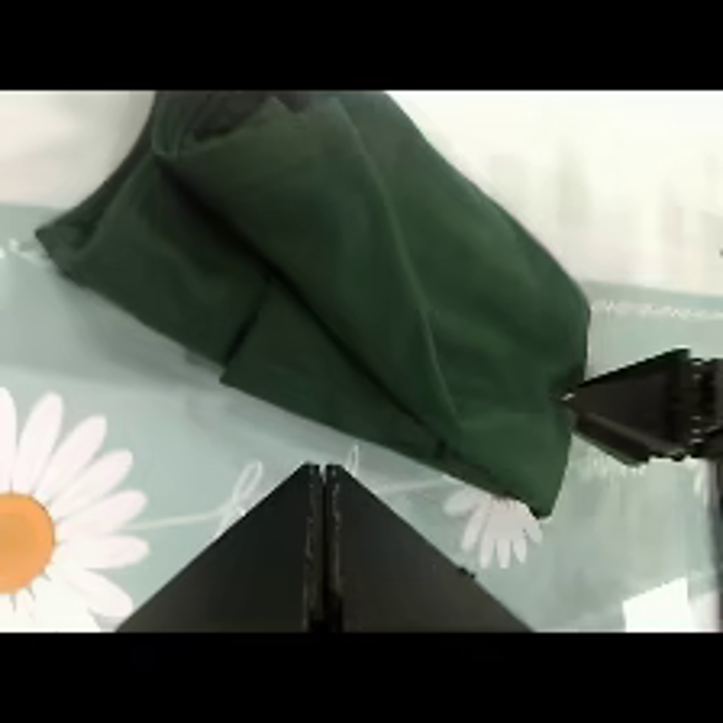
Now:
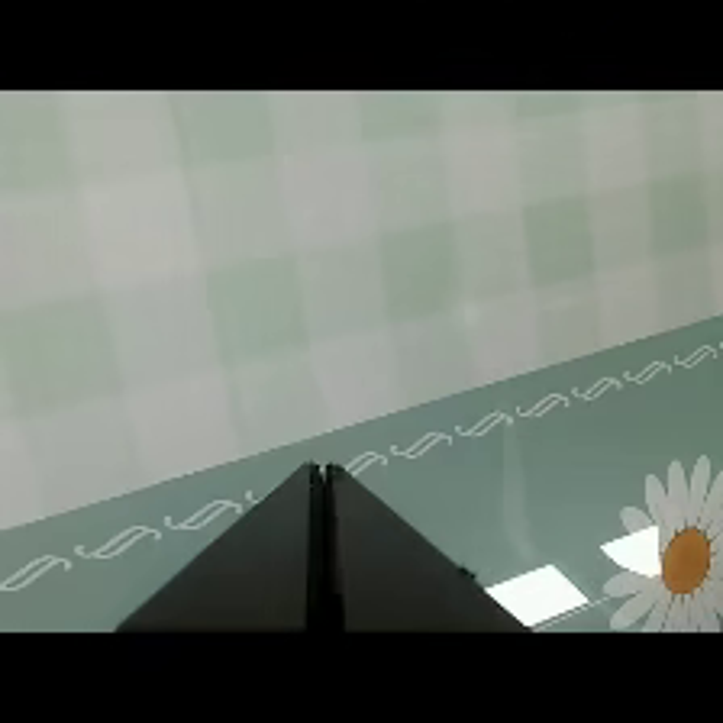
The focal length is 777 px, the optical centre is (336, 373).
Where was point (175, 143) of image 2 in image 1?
out of view
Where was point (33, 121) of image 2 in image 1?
out of view
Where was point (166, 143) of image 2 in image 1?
out of view
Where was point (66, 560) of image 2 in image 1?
out of view
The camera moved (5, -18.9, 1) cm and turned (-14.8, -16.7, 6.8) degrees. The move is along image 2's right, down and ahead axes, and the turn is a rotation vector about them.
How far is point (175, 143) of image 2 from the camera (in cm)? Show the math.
In image 1: out of view, so can't triangulate
Estimated depth ≈ 29.4 cm
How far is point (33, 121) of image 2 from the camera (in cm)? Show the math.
In image 1: out of view, so can't triangulate
Estimated depth ≈ 27.3 cm
